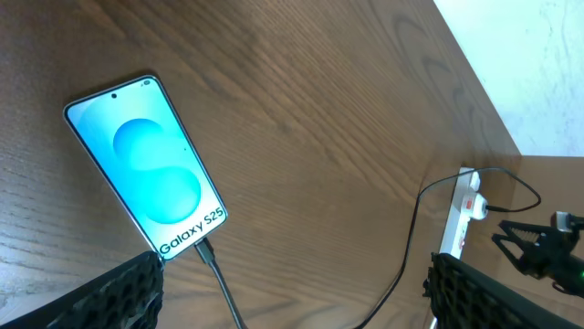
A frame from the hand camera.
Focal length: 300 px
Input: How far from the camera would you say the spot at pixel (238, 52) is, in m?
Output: Its depth is about 0.290 metres.
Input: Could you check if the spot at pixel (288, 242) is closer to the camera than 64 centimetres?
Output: Yes
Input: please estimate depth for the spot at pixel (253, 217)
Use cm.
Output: The spot at pixel (253, 217) sits about 31.8 centimetres away.
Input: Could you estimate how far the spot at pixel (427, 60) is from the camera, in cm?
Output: Roughly 52.3 centimetres.
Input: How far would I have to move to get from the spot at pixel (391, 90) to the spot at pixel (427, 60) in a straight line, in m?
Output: 0.128 metres
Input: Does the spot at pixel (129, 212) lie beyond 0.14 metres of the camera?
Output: Yes
